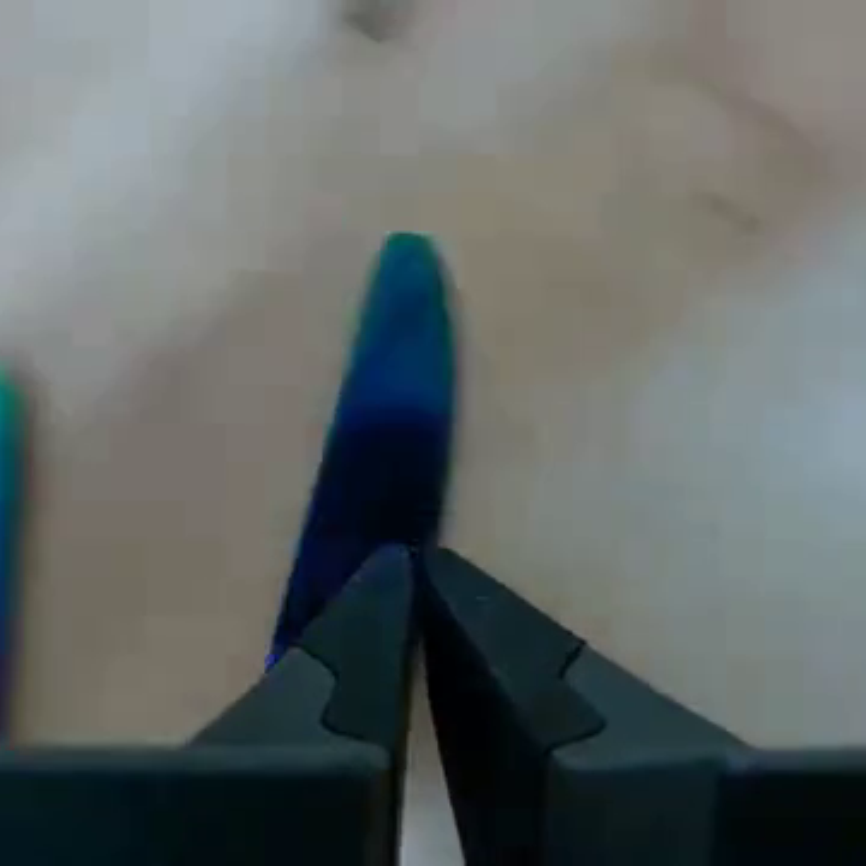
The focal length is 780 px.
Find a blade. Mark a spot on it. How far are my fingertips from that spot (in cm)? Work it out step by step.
Where the fingertips would meet: at (419, 576), depth: about 11.0 cm
Blade: at (381, 482), depth: about 13.1 cm
Ahead = object depth - fingertip depth = 13.1 - 11.0 = 2.1 cm
Right of the fingertips: about -0.4 cm
Down from the fingertips: about -1.2 cm
Straight-line distance = sqrt(ahead^2 + right^2 + down^2) = sqrt(2.1^2 + (-0.4)^2 + (-1.2)^2) = 2.5 cm
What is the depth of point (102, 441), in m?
0.138
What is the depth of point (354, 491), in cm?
13.1
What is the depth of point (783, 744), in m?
0.123
